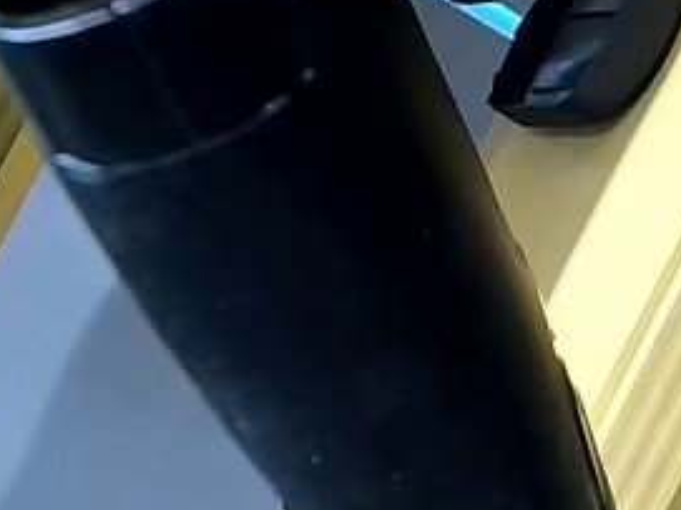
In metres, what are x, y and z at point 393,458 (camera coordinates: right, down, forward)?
(0.005, 0.018, 0.070)

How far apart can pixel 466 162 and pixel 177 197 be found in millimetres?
22

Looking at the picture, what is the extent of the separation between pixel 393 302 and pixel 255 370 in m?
0.012

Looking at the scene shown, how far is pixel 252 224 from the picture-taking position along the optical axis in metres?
0.053

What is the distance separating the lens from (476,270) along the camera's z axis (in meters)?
0.060

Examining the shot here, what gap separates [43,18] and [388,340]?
0.105 ft

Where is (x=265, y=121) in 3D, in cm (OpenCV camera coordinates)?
(-0.5, -0.9, 4.9)

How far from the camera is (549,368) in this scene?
75 mm

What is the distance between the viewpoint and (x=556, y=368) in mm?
77

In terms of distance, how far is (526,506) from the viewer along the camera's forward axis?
0.260ft

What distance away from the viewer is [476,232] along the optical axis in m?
0.059

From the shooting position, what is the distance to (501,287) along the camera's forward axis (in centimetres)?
6.4

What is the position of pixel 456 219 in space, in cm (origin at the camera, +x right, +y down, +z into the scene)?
(0.9, -0.3, 5.7)

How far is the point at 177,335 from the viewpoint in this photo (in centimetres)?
6.2

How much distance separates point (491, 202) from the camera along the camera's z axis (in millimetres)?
62
